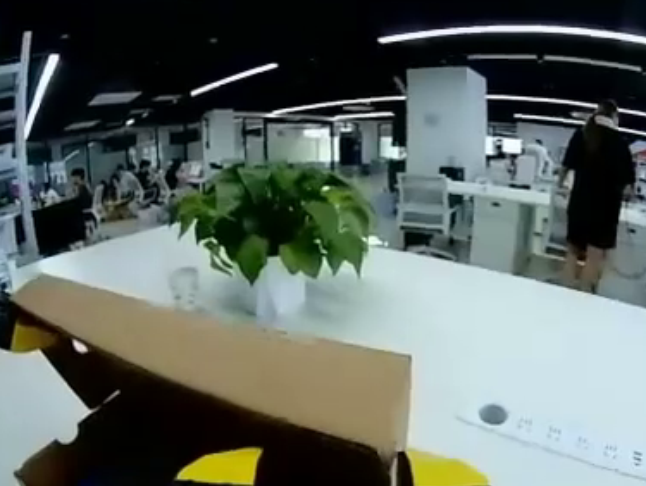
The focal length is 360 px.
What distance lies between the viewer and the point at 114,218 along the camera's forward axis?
15.744ft

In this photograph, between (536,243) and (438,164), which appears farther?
(438,164)

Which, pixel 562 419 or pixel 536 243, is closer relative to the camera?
pixel 562 419

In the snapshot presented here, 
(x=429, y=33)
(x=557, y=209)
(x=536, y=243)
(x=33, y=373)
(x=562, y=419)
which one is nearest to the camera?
(x=562, y=419)

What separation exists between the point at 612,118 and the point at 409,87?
3.707 m

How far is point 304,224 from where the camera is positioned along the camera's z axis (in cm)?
61.7

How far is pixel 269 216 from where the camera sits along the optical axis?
592mm

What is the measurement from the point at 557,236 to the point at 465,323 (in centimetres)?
244.9

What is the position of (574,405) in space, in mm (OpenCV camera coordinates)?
(348, 215, 377)

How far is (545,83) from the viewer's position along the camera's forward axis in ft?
15.936

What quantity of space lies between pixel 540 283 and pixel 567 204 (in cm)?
191.3

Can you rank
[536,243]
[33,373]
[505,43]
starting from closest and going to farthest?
[33,373] → [536,243] → [505,43]

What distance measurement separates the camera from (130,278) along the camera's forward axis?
94.0 cm

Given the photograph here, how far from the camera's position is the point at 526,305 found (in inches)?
27.70

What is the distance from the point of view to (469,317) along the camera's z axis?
664 mm

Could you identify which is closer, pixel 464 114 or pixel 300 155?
pixel 464 114

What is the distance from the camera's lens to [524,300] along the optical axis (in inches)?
28.84

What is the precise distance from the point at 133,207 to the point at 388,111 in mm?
4216

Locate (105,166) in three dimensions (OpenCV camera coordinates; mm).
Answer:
(-3662, -1387, 5316)

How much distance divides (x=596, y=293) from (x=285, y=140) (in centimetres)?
487.6

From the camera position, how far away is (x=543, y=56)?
3.853 meters

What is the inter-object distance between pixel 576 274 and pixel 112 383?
2898 millimetres

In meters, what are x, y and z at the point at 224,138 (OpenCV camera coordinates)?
(-1.625, -1.757, 5.757)
